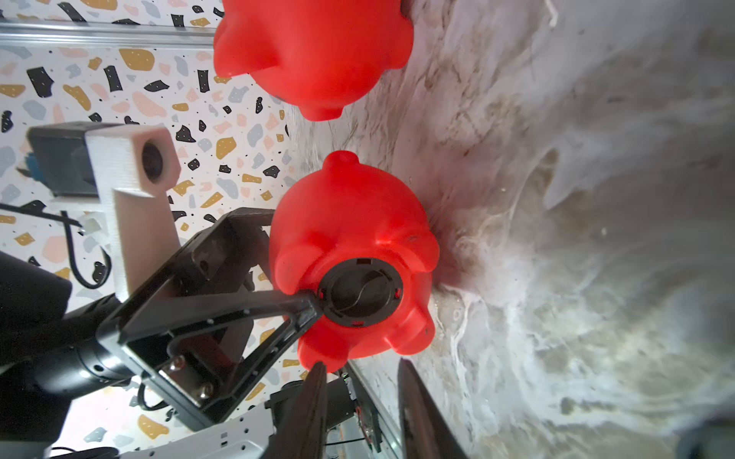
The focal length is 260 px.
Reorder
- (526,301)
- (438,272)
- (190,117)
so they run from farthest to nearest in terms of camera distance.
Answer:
(190,117)
(438,272)
(526,301)

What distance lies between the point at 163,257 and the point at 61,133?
75 millimetres

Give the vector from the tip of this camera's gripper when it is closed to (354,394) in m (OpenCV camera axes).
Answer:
(-0.014, 0.217, 0.349)

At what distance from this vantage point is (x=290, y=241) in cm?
11.5

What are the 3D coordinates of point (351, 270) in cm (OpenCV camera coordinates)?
(-0.5, 1.9, 12.2)

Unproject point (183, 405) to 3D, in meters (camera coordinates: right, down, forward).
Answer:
(-0.082, 0.077, 0.119)

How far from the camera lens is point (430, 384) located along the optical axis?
21.9cm

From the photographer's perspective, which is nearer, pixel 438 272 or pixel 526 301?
pixel 526 301

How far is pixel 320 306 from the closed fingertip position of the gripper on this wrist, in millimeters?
39

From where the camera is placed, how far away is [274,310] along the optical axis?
0.119 metres

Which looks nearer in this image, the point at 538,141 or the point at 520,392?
the point at 538,141

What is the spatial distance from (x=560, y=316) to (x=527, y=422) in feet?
0.211

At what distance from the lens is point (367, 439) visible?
0.416 metres

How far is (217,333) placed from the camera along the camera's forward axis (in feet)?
0.504

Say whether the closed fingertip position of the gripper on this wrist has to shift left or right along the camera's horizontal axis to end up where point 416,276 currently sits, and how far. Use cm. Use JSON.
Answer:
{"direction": "right", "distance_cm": 2.6}

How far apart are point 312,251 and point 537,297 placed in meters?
0.101

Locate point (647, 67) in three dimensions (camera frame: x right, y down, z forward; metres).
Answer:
(0.079, -0.041, 0.071)

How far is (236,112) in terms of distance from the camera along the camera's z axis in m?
0.688

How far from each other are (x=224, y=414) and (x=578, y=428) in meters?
0.159

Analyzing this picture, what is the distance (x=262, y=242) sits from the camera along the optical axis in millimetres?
217

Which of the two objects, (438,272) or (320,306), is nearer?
(320,306)

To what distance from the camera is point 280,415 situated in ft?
1.335

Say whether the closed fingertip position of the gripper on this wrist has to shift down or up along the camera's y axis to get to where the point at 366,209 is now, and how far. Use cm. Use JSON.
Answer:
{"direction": "up", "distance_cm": 5.9}

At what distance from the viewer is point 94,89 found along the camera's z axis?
58.0 centimetres

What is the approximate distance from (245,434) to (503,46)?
502 millimetres

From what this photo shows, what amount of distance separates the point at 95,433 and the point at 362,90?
0.977 meters

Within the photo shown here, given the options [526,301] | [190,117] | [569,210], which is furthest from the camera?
[190,117]
